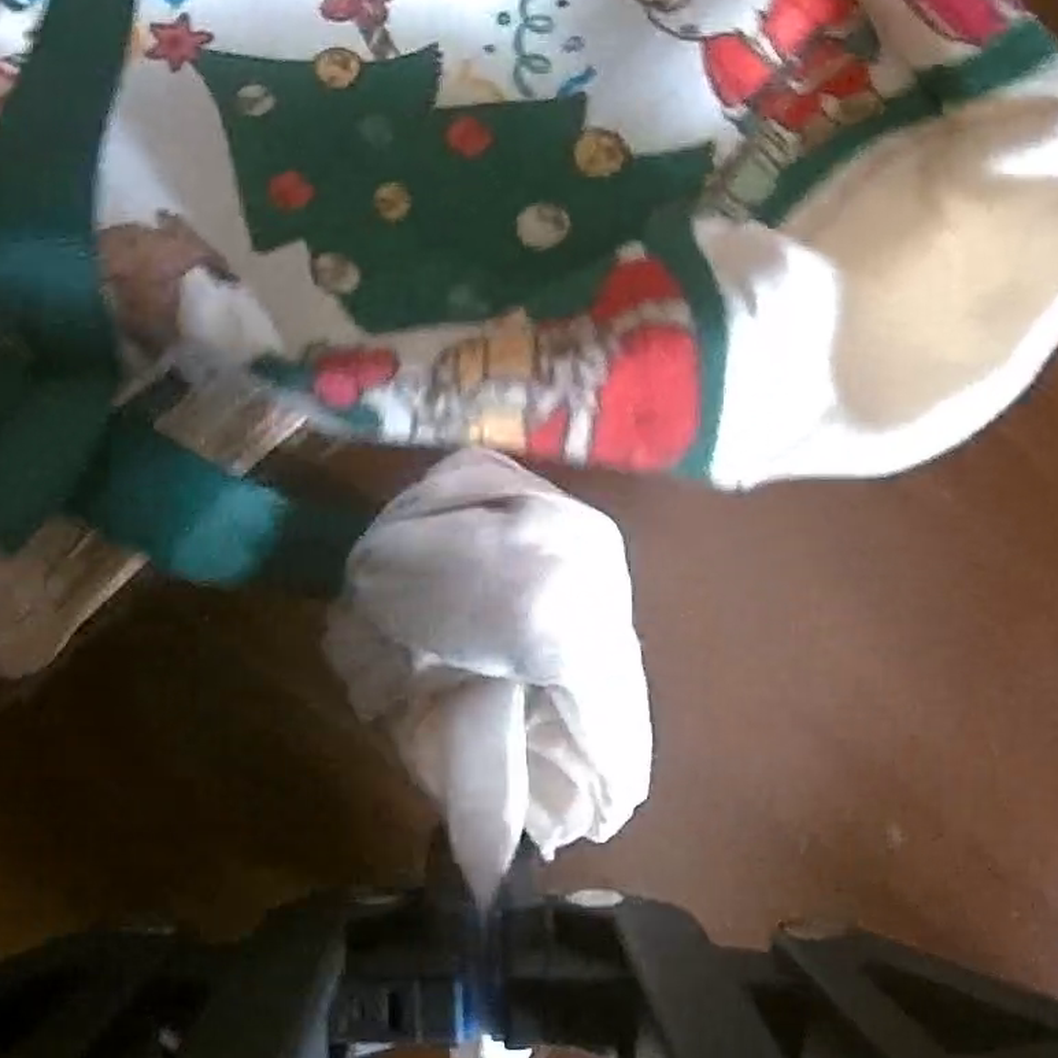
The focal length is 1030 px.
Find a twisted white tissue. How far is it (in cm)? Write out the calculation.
Location: (507, 643)
Edges: (388, 735), (630, 583)
Size in the image = sqrt((630 - 388)^2 + (735 - 583)^2) = 286 px
True size ≈ 3.4 cm
Distance from the camera = focal length * true size / size in the image = 1030 * 3.4 / 286 = 12.2 cm
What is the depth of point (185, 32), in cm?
11.3
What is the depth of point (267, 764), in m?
0.18
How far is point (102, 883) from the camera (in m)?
0.18
